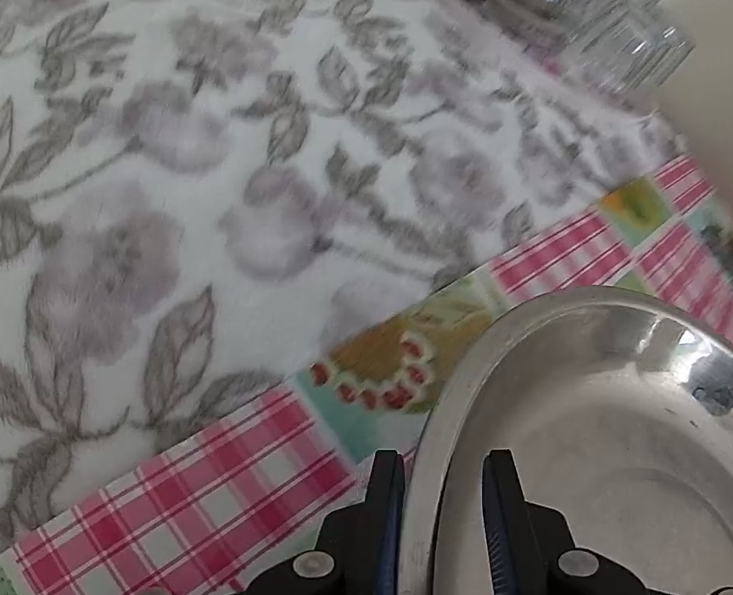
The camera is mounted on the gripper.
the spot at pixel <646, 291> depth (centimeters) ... 31.9
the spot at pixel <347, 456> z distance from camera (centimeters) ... 19.2
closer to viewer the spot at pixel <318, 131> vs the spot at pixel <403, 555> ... spot at pixel <403, 555>
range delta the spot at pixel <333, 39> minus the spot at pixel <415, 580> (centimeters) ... 22.6
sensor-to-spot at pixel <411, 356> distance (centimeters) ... 22.4
